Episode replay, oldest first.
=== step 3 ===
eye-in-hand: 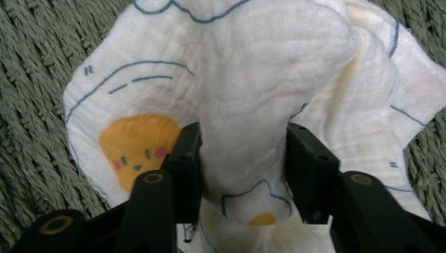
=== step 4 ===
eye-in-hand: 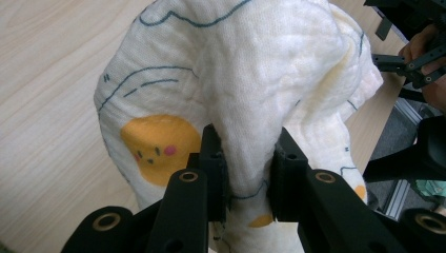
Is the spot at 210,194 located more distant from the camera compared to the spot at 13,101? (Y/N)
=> N
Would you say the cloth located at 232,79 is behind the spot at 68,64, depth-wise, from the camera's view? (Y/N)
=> N
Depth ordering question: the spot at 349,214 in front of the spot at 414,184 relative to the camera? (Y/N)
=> Y
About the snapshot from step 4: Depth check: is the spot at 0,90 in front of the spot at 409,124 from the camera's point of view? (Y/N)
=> Y
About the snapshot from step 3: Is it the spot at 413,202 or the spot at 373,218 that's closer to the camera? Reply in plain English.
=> The closer one is the spot at 373,218.
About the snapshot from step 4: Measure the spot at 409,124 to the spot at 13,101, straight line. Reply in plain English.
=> It comes to 163.4cm.
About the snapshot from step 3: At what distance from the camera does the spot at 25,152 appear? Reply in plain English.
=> Estimated at 12.5cm.
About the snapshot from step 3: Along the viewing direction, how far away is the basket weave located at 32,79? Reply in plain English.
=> 11.9cm, roughly.
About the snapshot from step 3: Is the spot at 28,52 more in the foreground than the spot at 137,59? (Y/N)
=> N
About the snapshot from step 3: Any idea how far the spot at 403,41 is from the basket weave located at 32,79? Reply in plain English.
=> ~17.1cm
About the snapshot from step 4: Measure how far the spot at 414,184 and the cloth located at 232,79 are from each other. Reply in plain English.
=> About 167.3cm, straight-line.
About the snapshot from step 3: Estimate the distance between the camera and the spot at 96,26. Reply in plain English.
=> Its depth is about 11.1cm.
